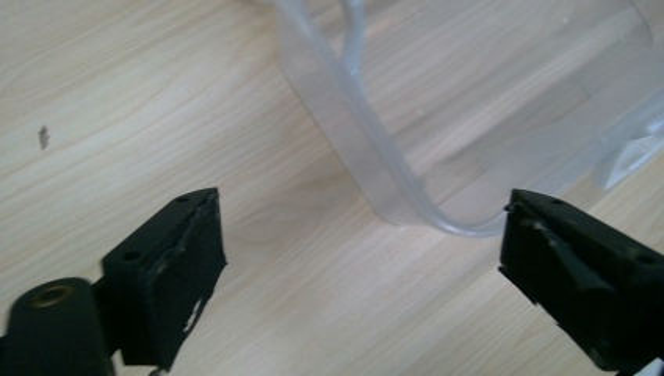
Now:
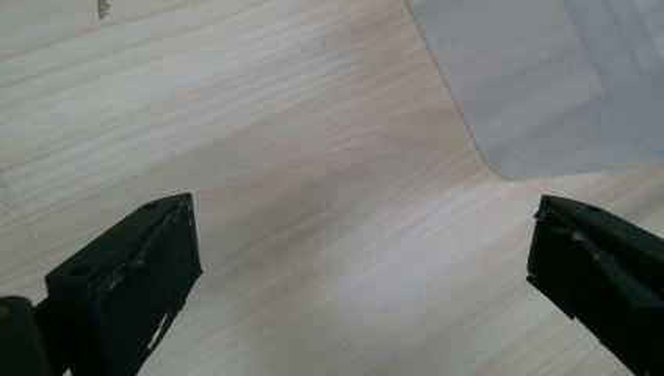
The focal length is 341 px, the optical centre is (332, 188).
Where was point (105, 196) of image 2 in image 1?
hidden
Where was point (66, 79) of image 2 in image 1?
[20, 201]
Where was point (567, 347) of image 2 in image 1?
[466, 359]
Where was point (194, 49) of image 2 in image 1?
[120, 160]
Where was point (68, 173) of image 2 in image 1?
[30, 275]
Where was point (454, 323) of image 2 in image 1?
[362, 352]
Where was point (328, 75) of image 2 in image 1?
[232, 163]
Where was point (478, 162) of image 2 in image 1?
[370, 213]
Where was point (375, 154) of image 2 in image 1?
[278, 222]
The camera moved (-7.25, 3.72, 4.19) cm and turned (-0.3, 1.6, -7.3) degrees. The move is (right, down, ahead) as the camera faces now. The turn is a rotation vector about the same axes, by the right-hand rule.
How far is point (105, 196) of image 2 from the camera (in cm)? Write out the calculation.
Same point in image 1: hidden, so can't triangulate
Estimated depth: about 17.1 cm
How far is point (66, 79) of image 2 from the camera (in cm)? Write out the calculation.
Same point in image 1: (20, 201)
Lens distortion: small
With the camera's turn undone = (20, 201) rotated by (0.3, -1.6, 7.3) degrees = (3, 158)
Parallax in y = 158 - 79 = 79 px
Pixels from centre = 158 - 188 = -30 px
Depth = (focal length * move down - pixels from centre * move ahead) / parallax = (341 * 3.72 - (-30) * 4.19) / 79 = (1268.52 - (-125.7)) / 79 = 1394.22 / 79 = 17.6 cm
